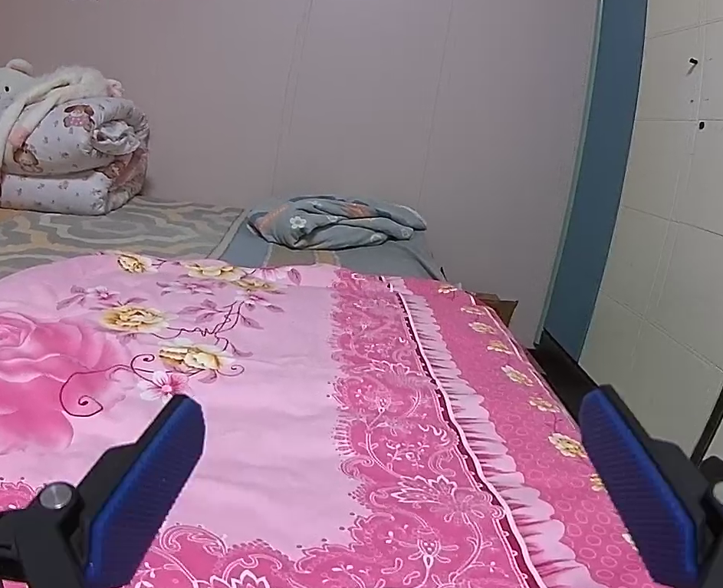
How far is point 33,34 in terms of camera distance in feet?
5.193

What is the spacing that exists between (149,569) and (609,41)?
6.929ft

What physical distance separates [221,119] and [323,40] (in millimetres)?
522

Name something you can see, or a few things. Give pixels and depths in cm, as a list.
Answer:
- pink floral cover [277,410]: 49.0 cm

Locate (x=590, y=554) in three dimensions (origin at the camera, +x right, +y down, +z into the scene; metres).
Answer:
(0.185, 0.221, 0.315)

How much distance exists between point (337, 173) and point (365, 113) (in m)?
0.266

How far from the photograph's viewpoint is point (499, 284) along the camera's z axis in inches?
78.26

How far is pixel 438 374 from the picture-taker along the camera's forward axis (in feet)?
2.057

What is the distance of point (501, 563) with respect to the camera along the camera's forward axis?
0.304 meters

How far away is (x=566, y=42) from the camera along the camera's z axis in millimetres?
1656

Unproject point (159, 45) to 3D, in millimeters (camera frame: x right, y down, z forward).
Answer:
(-875, -1025, 1656)

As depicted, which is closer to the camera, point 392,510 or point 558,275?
point 392,510

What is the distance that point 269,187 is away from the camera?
1.867 metres

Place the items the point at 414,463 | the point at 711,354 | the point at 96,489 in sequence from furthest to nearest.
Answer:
1. the point at 711,354
2. the point at 414,463
3. the point at 96,489

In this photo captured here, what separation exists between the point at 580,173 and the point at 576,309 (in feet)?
1.928

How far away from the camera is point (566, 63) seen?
1687 millimetres

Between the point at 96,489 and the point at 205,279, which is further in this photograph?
the point at 205,279

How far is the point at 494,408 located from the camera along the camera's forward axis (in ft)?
1.794
